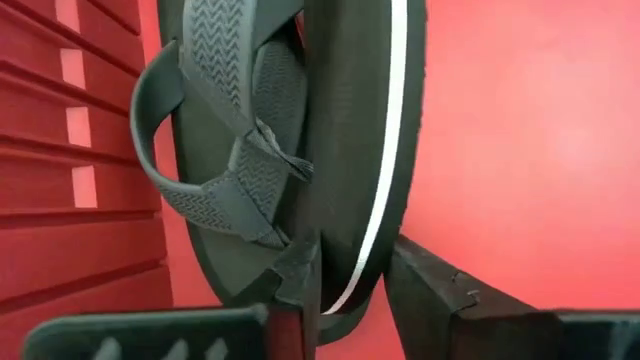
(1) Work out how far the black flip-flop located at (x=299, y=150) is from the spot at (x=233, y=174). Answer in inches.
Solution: Somewhere around 1.3 in.
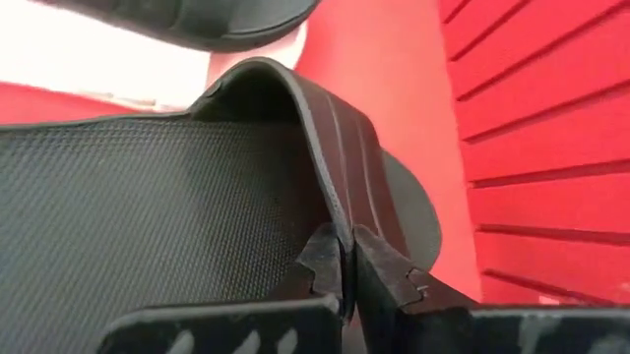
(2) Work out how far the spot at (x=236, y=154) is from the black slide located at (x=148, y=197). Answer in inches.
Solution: Somewhere around 1.8 in.
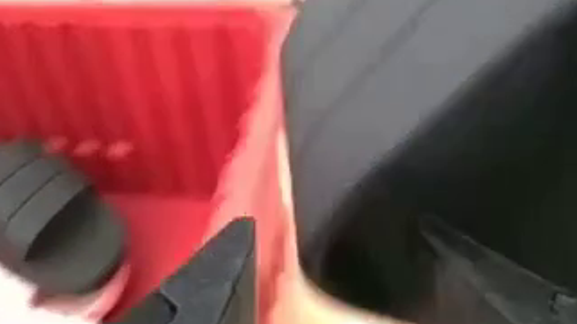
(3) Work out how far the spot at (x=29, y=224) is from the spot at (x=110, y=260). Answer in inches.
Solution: Somewhere around 2.5 in.
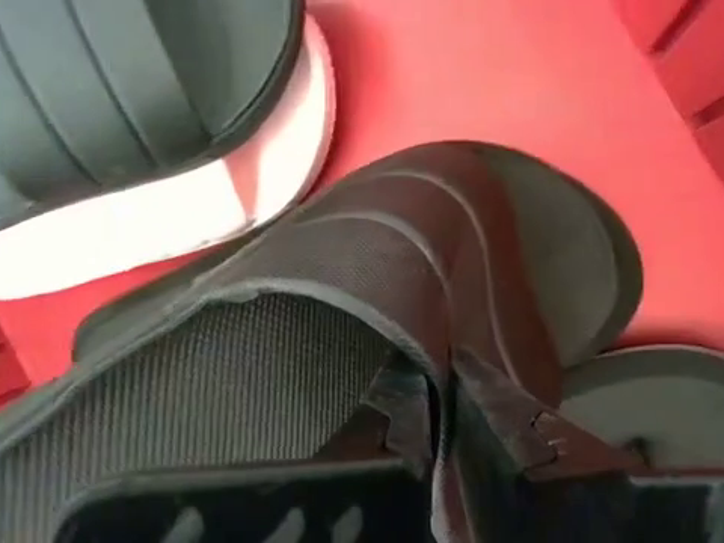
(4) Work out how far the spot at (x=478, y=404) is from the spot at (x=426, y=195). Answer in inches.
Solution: Somewhere around 3.7 in.
